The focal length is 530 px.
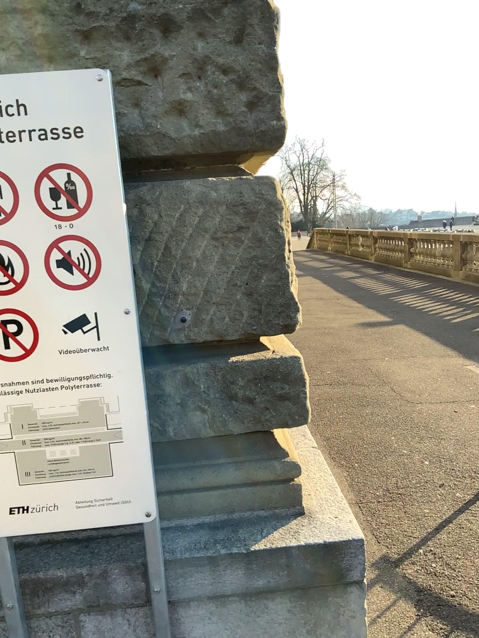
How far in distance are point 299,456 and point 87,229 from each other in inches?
41.8

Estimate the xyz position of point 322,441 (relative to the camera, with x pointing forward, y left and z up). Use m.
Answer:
(3.77, -0.59, -0.92)

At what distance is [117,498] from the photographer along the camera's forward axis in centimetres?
136

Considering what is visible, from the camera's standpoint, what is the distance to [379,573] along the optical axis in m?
2.40

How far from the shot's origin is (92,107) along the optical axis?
1.22 m

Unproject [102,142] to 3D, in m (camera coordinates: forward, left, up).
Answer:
(1.20, 0.31, 0.39)

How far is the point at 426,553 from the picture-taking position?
8.28 feet

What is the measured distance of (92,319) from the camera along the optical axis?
1.26 m

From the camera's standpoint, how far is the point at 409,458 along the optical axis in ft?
11.5

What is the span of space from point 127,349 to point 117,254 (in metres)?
0.23

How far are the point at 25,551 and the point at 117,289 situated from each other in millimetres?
725

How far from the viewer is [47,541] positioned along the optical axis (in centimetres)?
136

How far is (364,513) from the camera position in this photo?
2908mm

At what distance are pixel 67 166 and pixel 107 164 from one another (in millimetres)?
91

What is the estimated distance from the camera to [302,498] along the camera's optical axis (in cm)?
168

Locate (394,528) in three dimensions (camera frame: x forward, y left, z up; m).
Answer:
(2.74, -0.81, -1.12)
